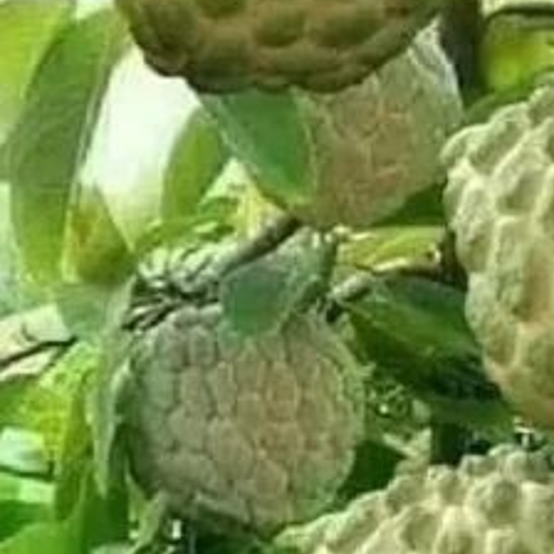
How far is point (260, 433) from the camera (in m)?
1.46
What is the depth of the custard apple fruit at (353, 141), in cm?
132.6
